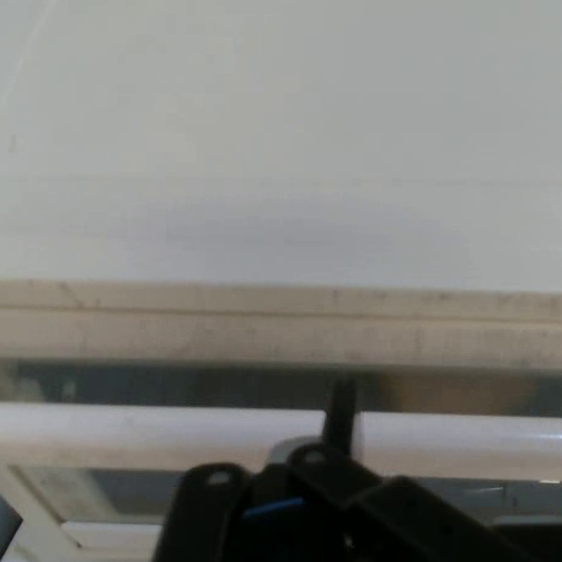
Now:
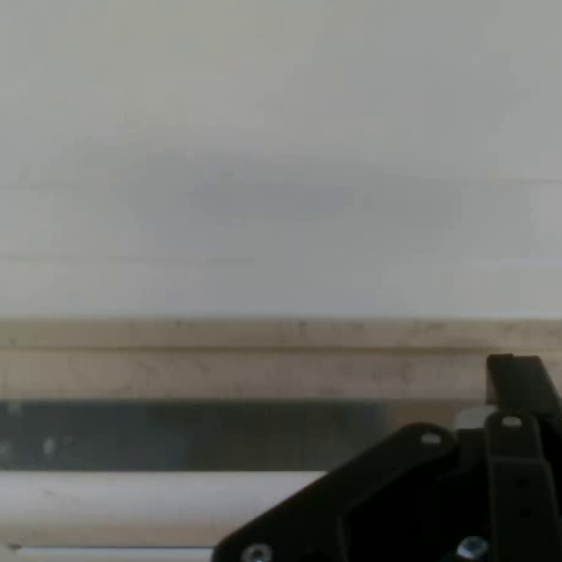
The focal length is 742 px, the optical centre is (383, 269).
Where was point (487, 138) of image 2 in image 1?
[491, 148]
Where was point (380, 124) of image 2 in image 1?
[401, 136]
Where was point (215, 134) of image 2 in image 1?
[263, 141]
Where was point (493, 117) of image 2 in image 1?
[497, 131]
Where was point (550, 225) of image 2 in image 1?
[542, 219]
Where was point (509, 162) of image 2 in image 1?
[510, 168]
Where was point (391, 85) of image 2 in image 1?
[411, 104]
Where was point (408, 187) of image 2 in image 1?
[424, 186]
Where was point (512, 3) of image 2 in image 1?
[515, 39]
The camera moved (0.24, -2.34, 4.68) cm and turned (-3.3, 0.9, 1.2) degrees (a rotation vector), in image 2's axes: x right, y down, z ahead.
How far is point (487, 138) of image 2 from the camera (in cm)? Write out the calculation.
Same point in image 1: (491, 148)
Lens distortion: small
With the camera's turn undone = (491, 148) rotated by (3.3, -0.9, -1.2) degrees = (477, 102)
Disparity in y = 102 - 138 = -36 px
Pixels from centre = 102 - 269 = -167 px
Depth = (focal length * move down - pixels from centre * move ahead) / disparity = (742 * (-2.34) - (-167) * 4.68) / (-36) = (-1736.28 - (-781.56)) / (-36) = -954.72 / (-36) = 26.5 cm
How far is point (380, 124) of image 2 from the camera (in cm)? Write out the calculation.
Same point in image 1: (401, 136)
Lens distortion: small
With the camera's turn undone = (401, 136) rotated by (3.3, -0.9, -1.2) degrees = (386, 91)
Disparity in y = 91 - 124 = -33 px
Pixels from centre = 91 - 269 = -178 px
Depth = (focal length * move down - pixels from centre * move ahead) / disparity = (742 * (-2.34) - (-178) * 4.68) / (-33) = (-1736.28 - (-833.04)) / (-33) = -903.24 / (-33) = 27.4 cm
